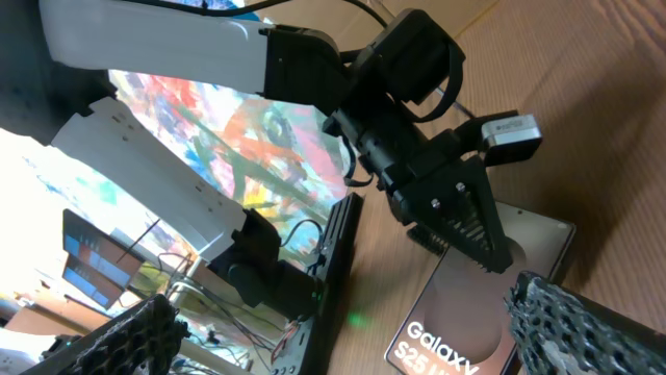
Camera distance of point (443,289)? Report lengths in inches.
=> Roughly 12.5 in from the viewpoint.
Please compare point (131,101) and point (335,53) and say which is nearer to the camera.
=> That's point (335,53).
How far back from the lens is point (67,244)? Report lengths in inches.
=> Roughly 60.9 in from the viewpoint.
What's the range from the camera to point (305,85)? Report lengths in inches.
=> About 10.4 in.
